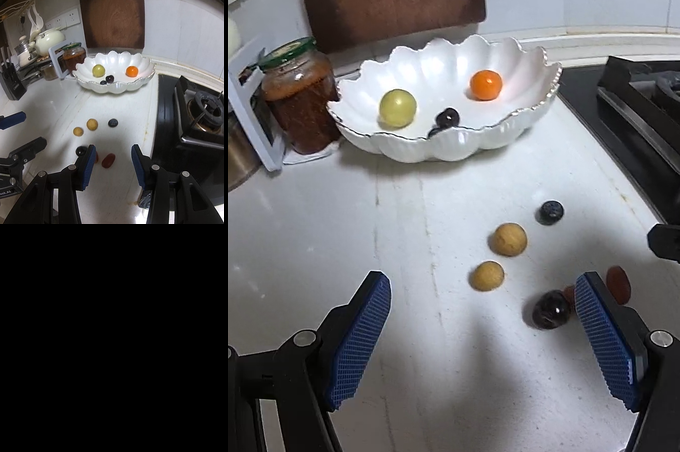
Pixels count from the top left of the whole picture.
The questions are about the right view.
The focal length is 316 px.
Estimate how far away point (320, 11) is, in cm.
35.8
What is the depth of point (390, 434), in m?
0.156
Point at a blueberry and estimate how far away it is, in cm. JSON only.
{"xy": [549, 212], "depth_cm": 26.4}
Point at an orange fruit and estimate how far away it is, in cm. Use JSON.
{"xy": [487, 85], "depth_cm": 39.7}
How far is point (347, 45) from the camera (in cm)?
40.6
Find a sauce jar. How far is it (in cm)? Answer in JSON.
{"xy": [298, 94], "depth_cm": 31.8}
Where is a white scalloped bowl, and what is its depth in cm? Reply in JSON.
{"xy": [536, 106], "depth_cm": 29.7}
